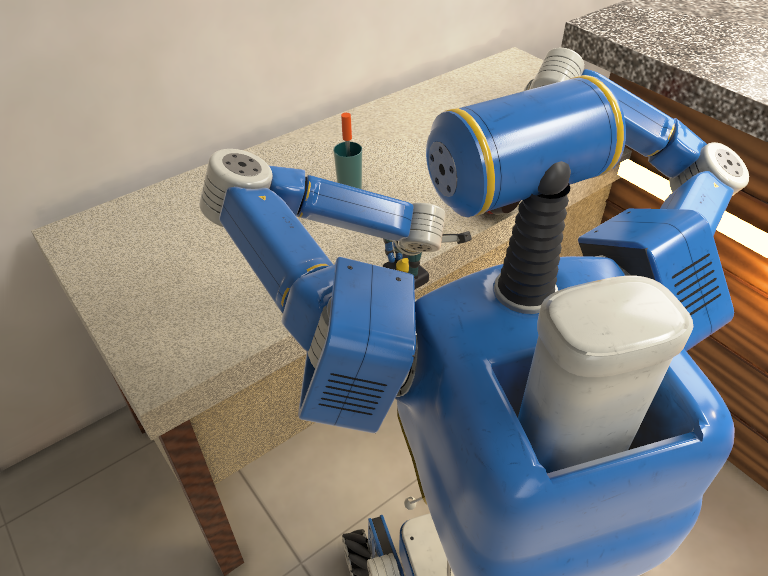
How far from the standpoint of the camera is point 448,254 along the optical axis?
145.3 cm

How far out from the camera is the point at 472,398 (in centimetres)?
69.6

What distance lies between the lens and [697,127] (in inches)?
60.79

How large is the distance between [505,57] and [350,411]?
1680 millimetres

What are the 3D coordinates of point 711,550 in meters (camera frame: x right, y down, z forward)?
(0.886, 0.710, 1.738)

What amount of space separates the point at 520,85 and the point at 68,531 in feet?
6.079

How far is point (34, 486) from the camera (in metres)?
1.886

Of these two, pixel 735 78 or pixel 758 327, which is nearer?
pixel 735 78

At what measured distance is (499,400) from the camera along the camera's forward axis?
68.8 cm

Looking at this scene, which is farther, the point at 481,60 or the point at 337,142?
the point at 481,60

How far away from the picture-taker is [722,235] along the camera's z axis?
1.616 m

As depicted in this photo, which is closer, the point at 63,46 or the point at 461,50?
the point at 63,46

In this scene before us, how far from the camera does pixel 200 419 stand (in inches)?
50.66

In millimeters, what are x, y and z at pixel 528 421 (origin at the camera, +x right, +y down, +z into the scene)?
(161, 149, 715)

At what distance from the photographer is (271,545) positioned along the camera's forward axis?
1.756 metres

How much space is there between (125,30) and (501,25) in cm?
126.0

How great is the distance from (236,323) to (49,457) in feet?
3.540

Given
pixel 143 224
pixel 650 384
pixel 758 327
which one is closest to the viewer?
pixel 650 384

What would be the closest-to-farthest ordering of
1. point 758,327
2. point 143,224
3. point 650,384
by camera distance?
point 650,384 < point 143,224 < point 758,327

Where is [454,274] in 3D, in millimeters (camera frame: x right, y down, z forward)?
(173, -33, 1576)

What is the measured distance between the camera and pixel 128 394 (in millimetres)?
1164

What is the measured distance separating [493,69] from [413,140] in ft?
1.647
